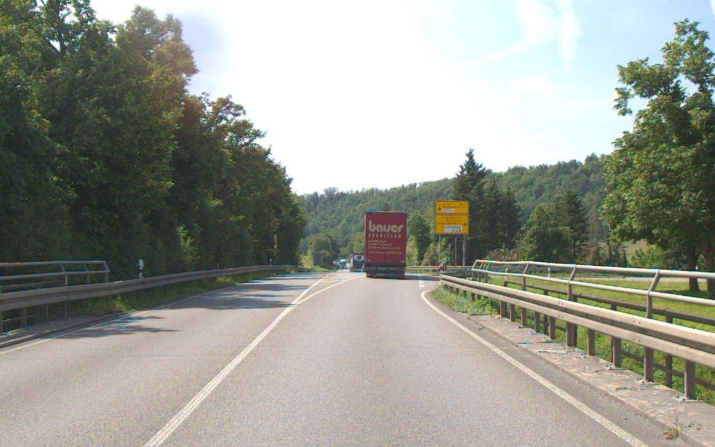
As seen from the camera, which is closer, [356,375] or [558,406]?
[558,406]

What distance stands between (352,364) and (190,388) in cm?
291

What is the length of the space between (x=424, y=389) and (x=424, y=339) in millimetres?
6338

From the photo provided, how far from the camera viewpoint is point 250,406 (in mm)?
9634

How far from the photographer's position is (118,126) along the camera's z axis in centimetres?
3002

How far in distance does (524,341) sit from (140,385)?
723 cm

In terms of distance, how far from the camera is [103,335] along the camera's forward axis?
1815cm

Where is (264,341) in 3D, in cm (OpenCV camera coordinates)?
(-161, 194, 1657)

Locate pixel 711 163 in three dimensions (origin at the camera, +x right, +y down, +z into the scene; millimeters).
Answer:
(14726, -2371, 39980)

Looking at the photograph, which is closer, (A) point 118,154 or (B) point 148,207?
(A) point 118,154

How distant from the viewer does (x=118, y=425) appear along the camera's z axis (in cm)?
851

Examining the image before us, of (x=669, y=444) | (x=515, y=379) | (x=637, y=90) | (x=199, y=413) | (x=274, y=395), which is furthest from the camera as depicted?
(x=637, y=90)

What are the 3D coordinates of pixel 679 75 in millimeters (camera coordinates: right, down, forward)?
(14414, -6311, 43212)

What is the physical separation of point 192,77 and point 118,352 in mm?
30217

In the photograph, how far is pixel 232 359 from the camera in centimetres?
1391

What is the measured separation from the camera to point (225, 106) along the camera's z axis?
62.4 meters

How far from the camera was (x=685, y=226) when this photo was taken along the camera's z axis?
4380cm

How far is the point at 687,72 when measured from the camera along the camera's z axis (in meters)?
43.1

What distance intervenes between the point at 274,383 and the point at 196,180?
34852 mm

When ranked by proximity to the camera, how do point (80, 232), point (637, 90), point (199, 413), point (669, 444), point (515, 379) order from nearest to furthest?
point (669, 444) < point (199, 413) < point (515, 379) < point (80, 232) < point (637, 90)

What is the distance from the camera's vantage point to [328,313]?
24016 millimetres

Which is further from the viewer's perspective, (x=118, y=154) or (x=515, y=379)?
(x=118, y=154)

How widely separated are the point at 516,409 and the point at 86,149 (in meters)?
24.3
